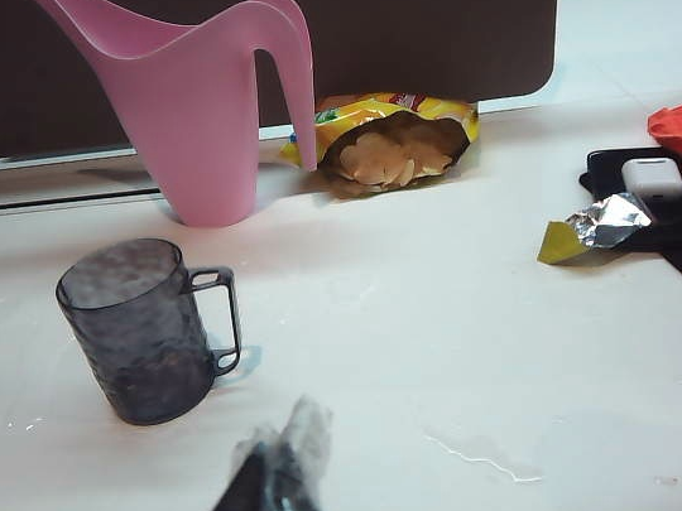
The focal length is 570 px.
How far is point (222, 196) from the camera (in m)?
0.579
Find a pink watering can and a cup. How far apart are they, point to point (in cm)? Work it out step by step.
Pink watering can: at (181, 87), depth ≈ 50.3 cm
Cup: at (110, 287), depth ≈ 37.7 cm
Difference in the image plane ≈ 16.3 cm
Depth difference = 50.3 - 37.7 = 12.6 cm
Total distance = sqrt(difference in the image plane^2 + depth difference^2) = sqrt(16.3^2 + 12.6^2) = 20.6 cm
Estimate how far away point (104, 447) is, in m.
0.368
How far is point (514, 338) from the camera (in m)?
0.393
